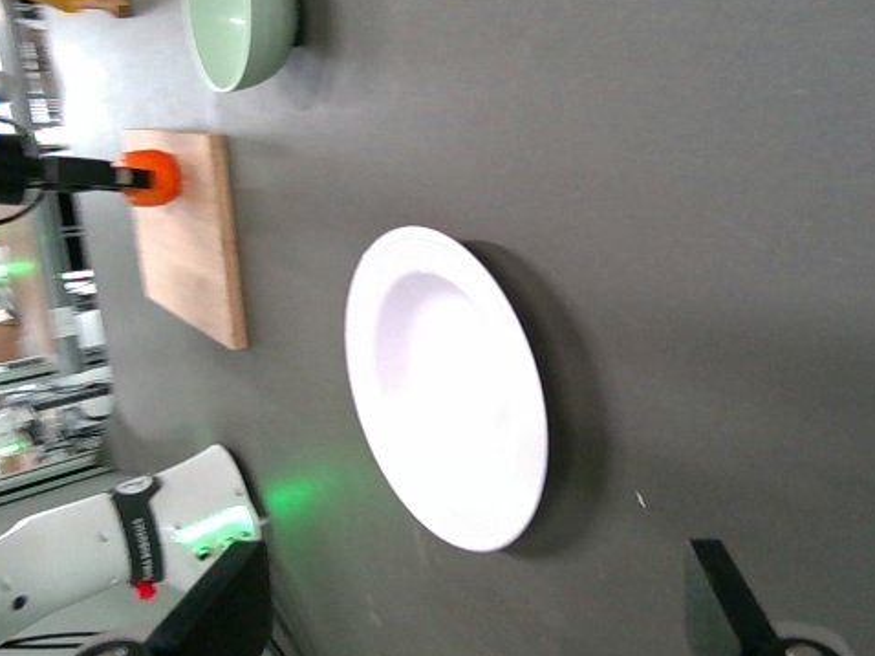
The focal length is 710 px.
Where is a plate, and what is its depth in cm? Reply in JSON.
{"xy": [445, 385], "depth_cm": 50.7}
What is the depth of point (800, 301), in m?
0.306
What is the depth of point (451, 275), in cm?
44.5
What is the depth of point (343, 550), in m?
0.717
